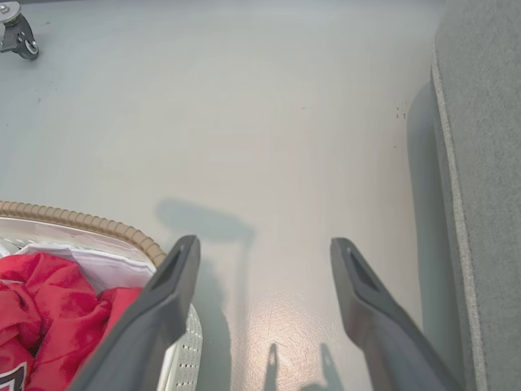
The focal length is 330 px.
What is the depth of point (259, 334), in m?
0.353
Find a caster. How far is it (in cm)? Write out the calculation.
Pixel: (18, 41)
Opposite edges: (19, 54), (24, 17)
Apparent size = √((24 − 19)² + (54 − 17)²) = 37 px
True size ≈ 6.6 cm
Depth = focal length × true size / apparent size = 330 × 6.6 / 37 = 58.9 cm
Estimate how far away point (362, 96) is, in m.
0.468
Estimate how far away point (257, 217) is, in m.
0.410
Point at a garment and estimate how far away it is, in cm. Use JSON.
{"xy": [41, 316], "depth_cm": 23.9}
